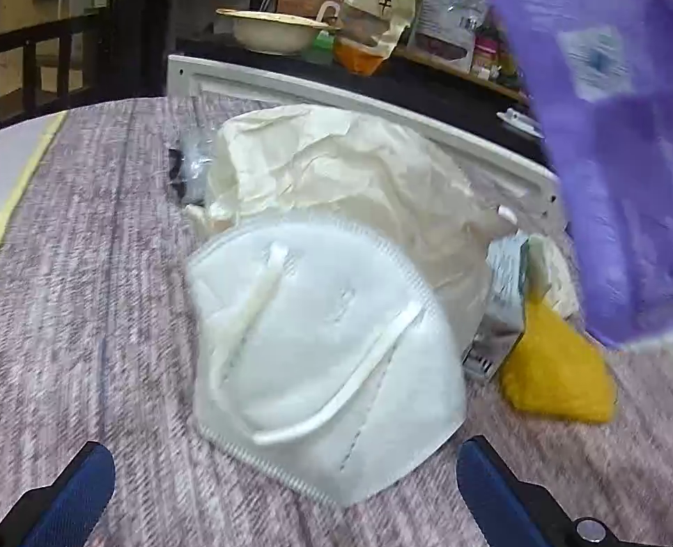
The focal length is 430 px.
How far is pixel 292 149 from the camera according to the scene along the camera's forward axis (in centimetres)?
16.5

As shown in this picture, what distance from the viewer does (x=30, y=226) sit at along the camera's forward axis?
0.798 ft

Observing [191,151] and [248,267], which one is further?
[191,151]

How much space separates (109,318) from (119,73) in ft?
4.165

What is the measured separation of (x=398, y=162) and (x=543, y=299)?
0.166 meters

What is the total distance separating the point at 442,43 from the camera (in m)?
0.754

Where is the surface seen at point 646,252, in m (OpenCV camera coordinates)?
(0.111, -0.011, 0.123)

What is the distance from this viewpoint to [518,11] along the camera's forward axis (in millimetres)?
106

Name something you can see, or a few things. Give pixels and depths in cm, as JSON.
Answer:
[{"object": "white mask", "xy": [327, 356], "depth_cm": 14.0}, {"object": "cream paper", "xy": [354, 175], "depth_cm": 16.2}]

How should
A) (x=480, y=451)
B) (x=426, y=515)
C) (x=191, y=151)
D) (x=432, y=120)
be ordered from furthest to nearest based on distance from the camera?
(x=432, y=120), (x=191, y=151), (x=426, y=515), (x=480, y=451)

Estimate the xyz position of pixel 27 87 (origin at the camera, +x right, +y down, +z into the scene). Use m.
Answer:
(-0.887, -0.594, 0.943)

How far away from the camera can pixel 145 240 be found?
0.257 m

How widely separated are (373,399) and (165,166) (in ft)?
0.940

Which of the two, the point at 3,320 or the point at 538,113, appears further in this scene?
the point at 3,320

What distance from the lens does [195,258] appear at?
13.1 cm

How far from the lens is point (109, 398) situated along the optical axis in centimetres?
16.4

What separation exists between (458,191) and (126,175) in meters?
0.272

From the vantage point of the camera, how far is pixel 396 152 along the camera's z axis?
16.9 cm
